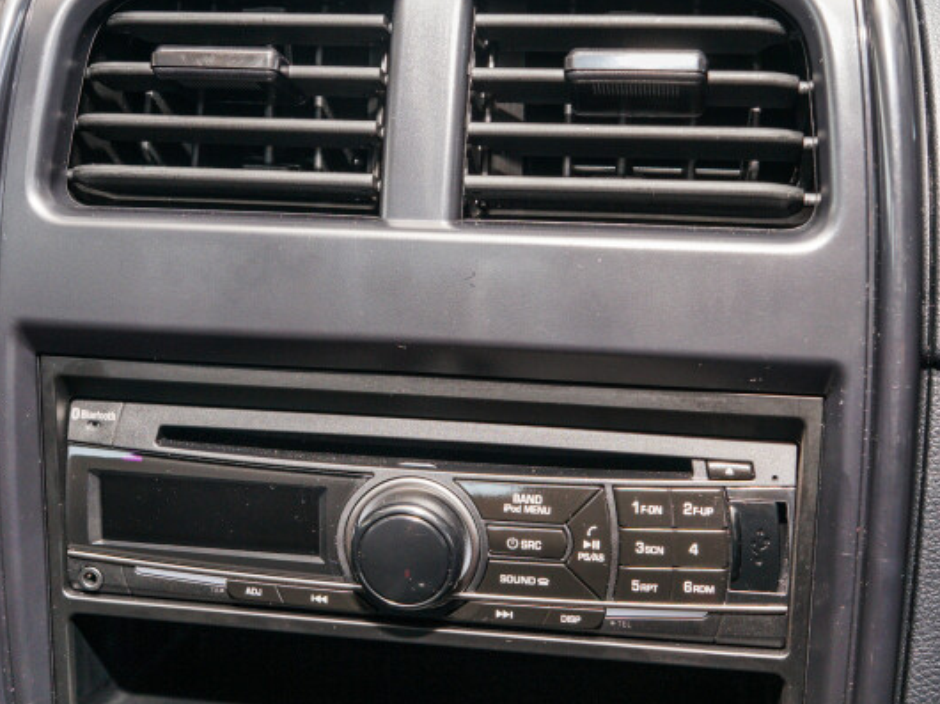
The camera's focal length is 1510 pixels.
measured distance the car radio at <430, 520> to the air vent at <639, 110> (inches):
4.3
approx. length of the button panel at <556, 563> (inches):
6.8
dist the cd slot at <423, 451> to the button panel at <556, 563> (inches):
1.7
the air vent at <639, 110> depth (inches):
14.3
